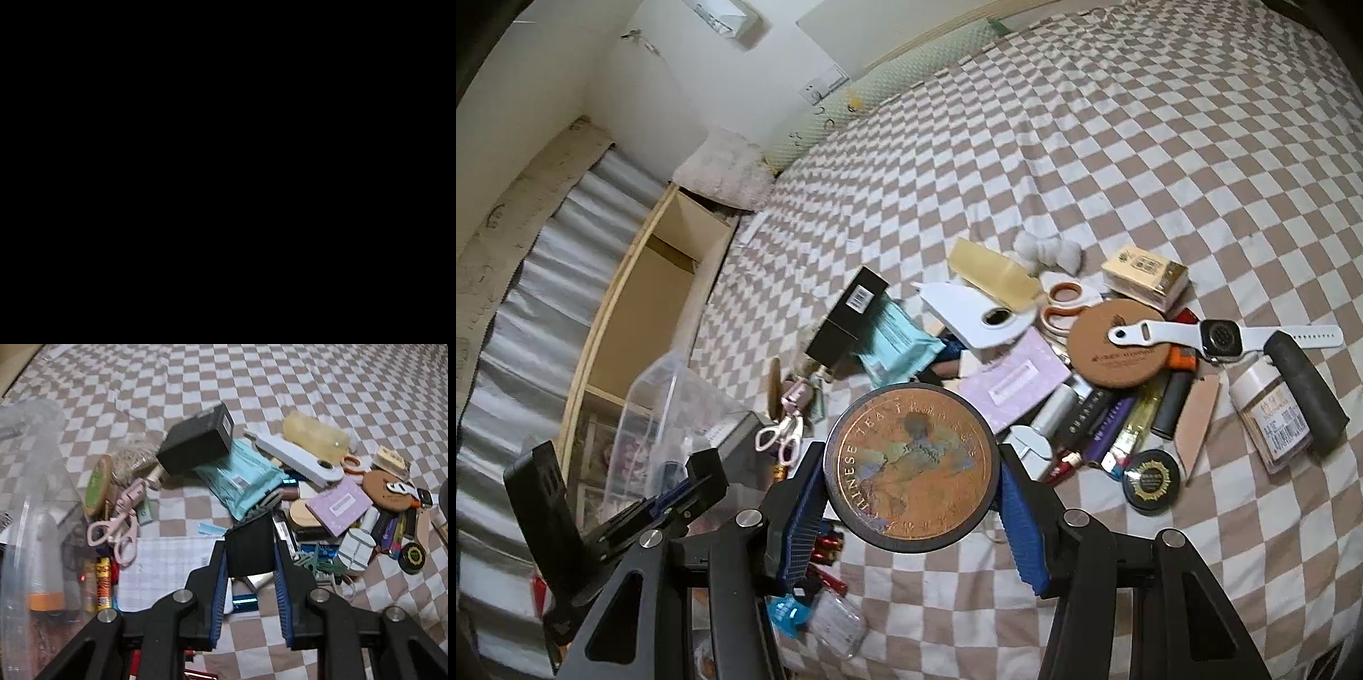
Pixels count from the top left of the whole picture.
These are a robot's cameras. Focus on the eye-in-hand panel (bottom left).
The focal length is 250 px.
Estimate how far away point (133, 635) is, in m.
0.06
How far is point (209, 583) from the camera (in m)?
0.09
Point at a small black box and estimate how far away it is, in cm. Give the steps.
Location: (249, 541)
Endpoints: (225, 547), (275, 543)
Size in the image = √((275 - 225)² + (547 - 543)²) = 50 px
Real size ≈ 2.3 cm
Distance = focal length × real size / size in the image = 250 × 2.3 / 50 = 11.5 cm
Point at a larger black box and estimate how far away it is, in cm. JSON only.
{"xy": [198, 442], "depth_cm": 31.8}
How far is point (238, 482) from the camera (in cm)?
33.9
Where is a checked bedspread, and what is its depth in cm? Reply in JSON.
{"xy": [251, 348], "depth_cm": 61.6}
